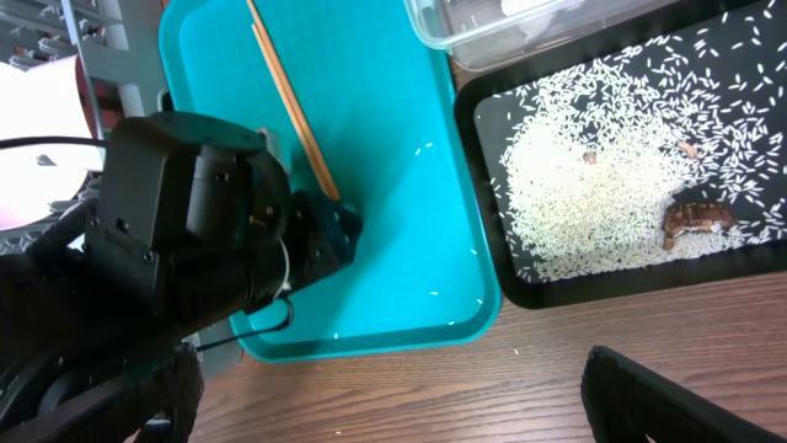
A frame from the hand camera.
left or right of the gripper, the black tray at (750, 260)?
right
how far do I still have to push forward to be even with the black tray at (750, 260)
around 6.8 in
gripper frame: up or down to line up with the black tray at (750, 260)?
down
